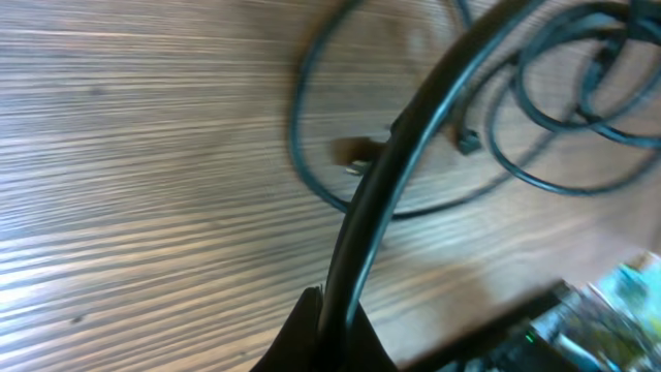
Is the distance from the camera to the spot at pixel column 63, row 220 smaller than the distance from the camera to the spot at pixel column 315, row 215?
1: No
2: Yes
2
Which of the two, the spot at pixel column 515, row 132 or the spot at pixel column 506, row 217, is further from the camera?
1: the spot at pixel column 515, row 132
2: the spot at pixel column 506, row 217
2
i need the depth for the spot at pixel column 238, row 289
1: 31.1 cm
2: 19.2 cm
2
